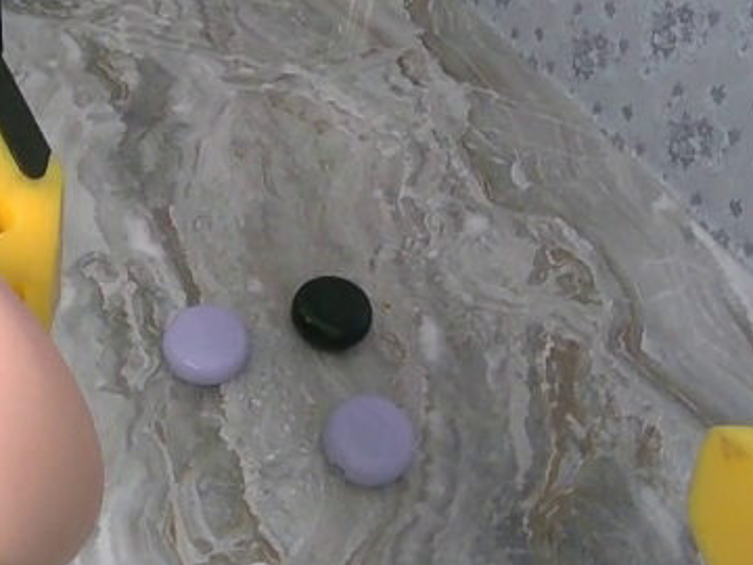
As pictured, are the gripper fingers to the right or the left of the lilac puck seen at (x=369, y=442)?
left
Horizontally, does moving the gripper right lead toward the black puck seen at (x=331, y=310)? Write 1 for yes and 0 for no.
1
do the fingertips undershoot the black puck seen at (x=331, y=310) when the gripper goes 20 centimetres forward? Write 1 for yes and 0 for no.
1
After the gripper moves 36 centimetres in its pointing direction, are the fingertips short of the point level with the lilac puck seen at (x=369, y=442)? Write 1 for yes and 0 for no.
0
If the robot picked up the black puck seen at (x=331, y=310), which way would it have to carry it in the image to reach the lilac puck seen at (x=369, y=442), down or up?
down
